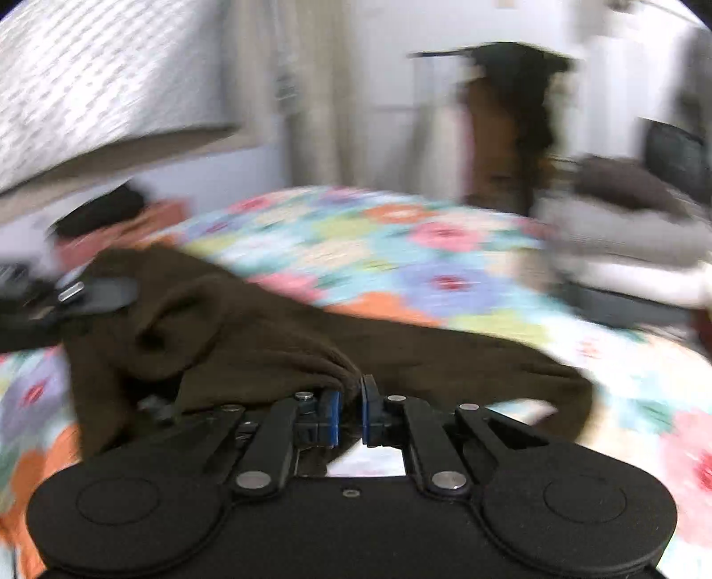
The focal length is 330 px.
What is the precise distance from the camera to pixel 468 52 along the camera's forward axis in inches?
32.18

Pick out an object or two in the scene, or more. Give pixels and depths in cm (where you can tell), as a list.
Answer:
- flowered bedspread [401, 250]: 55.7 cm
- dark brown knitted garment [249, 321]

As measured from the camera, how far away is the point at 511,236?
0.615m

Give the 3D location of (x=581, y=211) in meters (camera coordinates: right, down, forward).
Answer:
(0.344, -0.146, 0.391)

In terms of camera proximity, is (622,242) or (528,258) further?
(528,258)

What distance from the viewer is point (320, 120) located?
1208 mm

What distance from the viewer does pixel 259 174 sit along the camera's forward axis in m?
1.404

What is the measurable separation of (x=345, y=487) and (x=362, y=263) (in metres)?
0.475

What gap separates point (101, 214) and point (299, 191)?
599 millimetres

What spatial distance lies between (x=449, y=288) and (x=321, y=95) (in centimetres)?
116.2

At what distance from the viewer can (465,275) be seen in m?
0.472

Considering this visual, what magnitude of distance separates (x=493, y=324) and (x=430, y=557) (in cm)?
36.1

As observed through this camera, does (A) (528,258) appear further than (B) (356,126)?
No

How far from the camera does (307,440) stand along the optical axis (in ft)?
0.303

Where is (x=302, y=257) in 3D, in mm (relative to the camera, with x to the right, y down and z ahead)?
(-79, -88, 553)

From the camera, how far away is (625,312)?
1.065ft

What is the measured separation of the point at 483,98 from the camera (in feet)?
2.803

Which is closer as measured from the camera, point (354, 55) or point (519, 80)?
point (519, 80)
